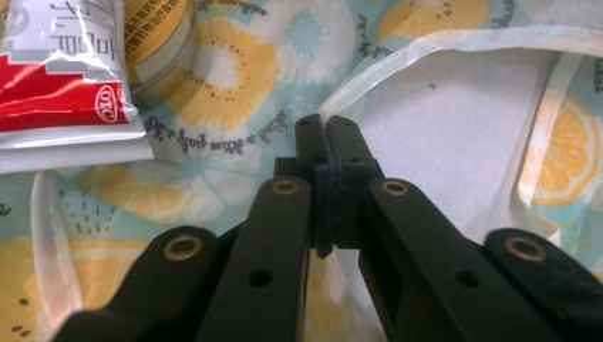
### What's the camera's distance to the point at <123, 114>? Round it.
Close to 7 centimeters.

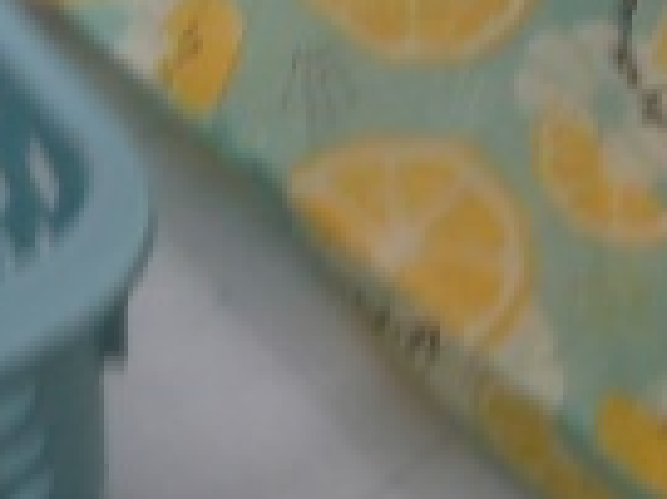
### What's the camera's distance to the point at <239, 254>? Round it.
Close to 22 centimeters.

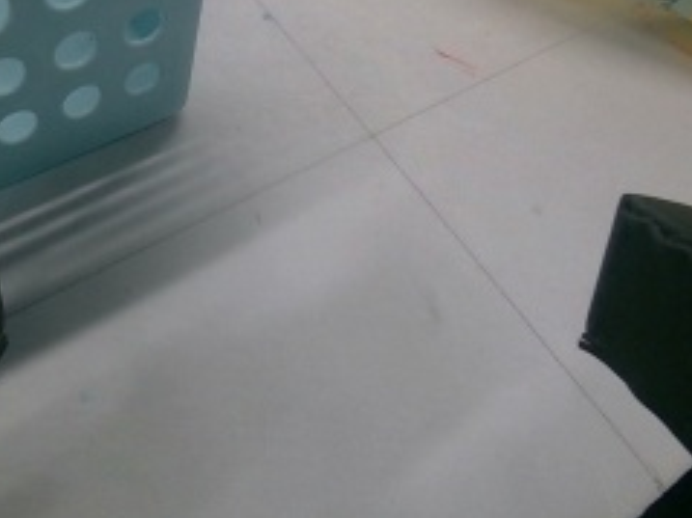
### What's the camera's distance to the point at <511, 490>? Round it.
Close to 14 centimeters.

